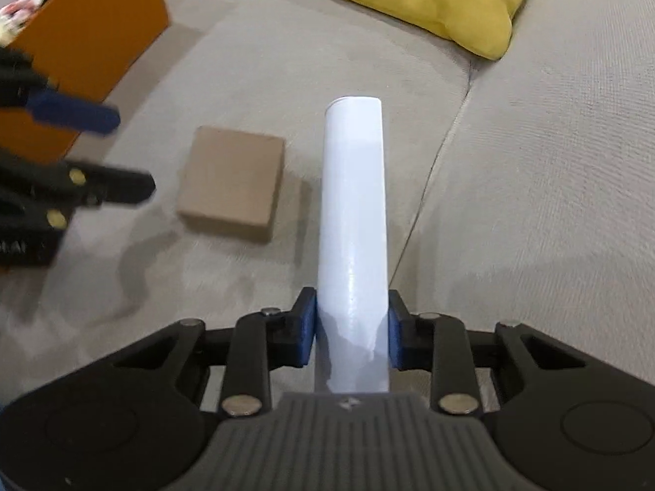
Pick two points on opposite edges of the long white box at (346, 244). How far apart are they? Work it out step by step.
Actual span ≈ 2.4 cm
Edges: (319, 244), (386, 244)
Apparent span = 386 - 319 = 67 px
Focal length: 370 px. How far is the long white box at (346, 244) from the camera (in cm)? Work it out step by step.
Depth = focal length · actual span / apparent span = 370 · 2.4 / 67 = 13.3 cm
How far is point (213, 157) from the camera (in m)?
0.219
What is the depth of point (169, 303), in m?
0.229
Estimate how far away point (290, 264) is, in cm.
25.5
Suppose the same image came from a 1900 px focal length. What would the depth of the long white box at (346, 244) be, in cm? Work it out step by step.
Depth = focal length · actual span / apparent span = 1900 · 2.4 / 67 = 68.1 cm
